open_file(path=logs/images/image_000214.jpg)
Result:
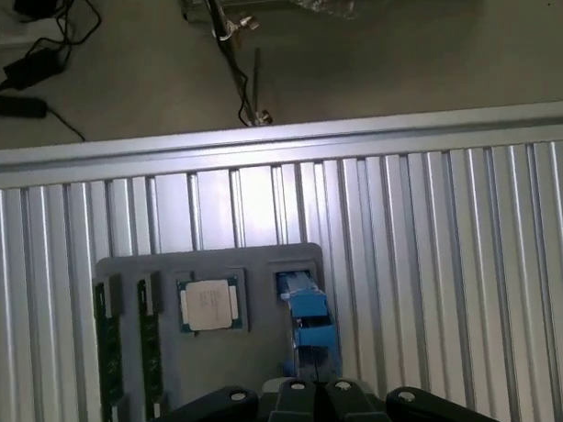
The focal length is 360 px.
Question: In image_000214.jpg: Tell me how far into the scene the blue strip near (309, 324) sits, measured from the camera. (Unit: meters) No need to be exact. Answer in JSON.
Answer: {"result_m": 0.17}

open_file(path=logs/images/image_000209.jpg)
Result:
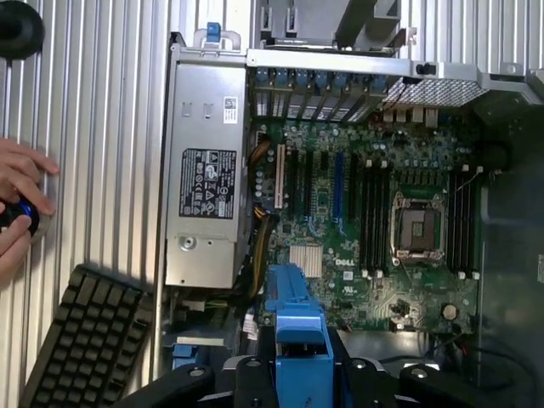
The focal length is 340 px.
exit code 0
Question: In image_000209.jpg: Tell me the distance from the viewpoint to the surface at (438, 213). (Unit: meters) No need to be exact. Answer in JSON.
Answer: {"result_m": 0.47}

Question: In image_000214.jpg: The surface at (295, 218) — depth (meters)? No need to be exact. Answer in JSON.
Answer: {"result_m": 0.33}

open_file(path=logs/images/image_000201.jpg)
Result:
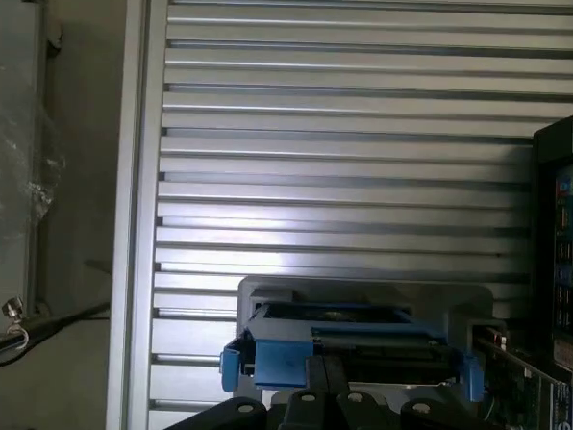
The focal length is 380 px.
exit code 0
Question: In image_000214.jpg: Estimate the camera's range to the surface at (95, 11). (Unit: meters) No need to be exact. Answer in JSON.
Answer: {"result_m": 1.21}

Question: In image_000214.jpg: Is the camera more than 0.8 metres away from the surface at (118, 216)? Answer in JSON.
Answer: {"result": false}

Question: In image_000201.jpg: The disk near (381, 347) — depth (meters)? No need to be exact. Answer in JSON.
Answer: {"result_m": 0.17}

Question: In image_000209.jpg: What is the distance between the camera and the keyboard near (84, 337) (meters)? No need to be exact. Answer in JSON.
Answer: {"result_m": 0.43}

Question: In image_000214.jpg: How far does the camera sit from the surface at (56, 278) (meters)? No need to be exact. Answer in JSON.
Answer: {"result_m": 0.33}

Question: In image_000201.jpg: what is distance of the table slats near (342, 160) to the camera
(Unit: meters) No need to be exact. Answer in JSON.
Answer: {"result_m": 0.33}

